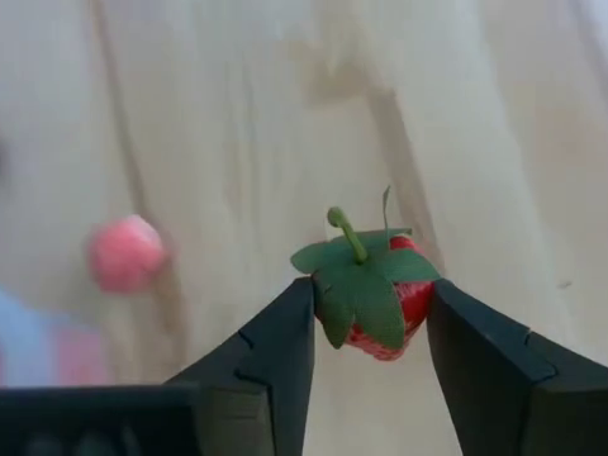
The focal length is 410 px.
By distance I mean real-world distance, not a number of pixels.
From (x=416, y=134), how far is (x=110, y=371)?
0.521ft

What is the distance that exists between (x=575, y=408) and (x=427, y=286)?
0.048 metres

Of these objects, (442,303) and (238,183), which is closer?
(442,303)

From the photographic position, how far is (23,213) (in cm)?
18.6

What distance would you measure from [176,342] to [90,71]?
0.126 metres

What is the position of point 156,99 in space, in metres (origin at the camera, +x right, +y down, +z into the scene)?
(-0.065, -0.057, 0.188)

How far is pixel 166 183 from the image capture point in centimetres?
18.2

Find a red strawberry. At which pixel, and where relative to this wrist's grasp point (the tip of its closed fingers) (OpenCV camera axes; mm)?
[374,304], offset (-4, -1, -16)

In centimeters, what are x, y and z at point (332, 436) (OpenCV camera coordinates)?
(1.1, 8.1, 16.0)

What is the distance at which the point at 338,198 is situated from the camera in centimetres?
17.3

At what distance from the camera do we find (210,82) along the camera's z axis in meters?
0.187

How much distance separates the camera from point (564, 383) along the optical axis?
0.180 feet

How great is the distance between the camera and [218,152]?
182mm

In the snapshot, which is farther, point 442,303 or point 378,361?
point 378,361

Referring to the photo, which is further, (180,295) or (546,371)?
(180,295)

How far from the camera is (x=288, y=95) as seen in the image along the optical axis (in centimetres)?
18.2

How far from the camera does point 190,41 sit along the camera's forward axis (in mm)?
191

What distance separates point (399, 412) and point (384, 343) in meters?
0.083
